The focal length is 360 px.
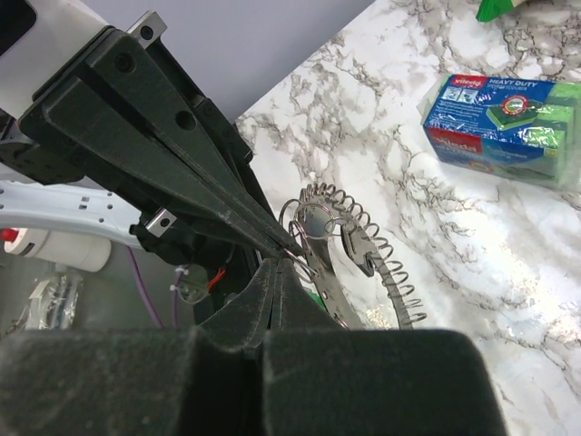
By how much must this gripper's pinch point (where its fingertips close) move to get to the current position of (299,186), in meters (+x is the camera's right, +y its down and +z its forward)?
(0.015, -0.067, 0.361)

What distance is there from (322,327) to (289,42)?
62.9 cm

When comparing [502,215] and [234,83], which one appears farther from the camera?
[234,83]

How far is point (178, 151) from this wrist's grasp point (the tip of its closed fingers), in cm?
6.9

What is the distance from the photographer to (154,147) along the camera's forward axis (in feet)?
0.515

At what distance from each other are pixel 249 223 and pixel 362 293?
0.263 m

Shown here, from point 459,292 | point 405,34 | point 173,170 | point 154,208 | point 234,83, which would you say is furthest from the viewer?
point 234,83

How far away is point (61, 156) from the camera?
159 millimetres

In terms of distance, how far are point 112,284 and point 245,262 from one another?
34.9 cm

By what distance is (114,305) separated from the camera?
0.656 metres

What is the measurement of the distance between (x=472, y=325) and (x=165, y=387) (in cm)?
34.9

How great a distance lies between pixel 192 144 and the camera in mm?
161

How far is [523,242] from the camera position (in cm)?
32.4

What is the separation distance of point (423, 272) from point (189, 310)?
1.147 feet

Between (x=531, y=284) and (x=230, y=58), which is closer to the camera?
(x=531, y=284)

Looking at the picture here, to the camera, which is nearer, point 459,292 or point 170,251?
point 459,292

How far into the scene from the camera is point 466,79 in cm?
33.6

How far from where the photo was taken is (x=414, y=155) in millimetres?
422

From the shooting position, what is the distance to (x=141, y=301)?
0.615 meters

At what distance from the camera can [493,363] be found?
0.302 m

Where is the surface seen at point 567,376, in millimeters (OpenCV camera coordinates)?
(213, 121, 273)

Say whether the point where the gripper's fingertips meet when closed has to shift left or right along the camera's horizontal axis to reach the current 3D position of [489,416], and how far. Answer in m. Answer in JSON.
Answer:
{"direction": "right", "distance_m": 0.022}

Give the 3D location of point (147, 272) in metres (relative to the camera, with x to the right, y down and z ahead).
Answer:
(-0.260, 0.095, 0.636)

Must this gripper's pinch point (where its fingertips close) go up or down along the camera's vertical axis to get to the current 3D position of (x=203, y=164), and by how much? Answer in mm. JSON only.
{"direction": "up", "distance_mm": 45}

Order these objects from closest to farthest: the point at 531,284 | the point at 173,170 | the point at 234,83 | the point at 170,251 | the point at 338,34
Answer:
the point at 173,170 < the point at 531,284 < the point at 170,251 < the point at 338,34 < the point at 234,83

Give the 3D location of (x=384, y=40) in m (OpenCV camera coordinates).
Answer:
(0.135, -0.266, 0.524)

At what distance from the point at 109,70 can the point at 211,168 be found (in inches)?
2.22
